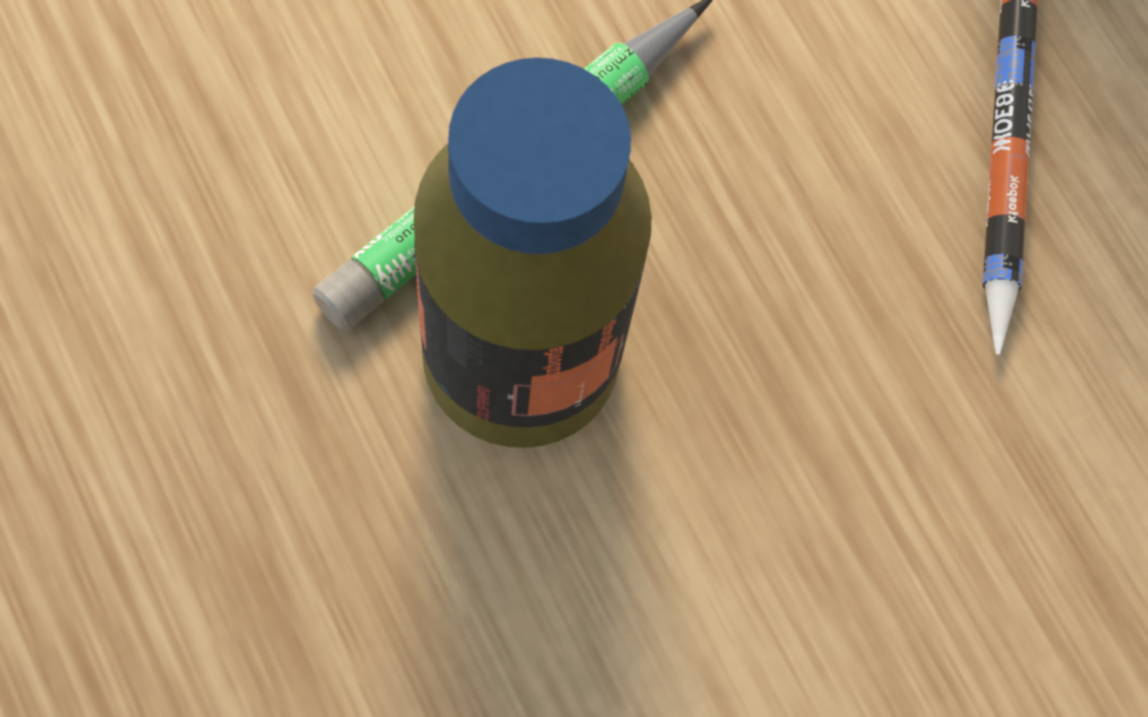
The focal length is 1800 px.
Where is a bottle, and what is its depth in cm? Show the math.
Pixel: (529, 253)
Edges: (415, 252), (647, 252)
Size in the image = 647 − 415 = 232 px
Real size ≈ 4.1 cm
Depth = focal length × real size ÷ size in the image = 1800 × 4.1 ÷ 232 = 31.8 cm
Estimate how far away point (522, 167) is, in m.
0.29
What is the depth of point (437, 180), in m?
0.32
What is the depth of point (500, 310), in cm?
31.5
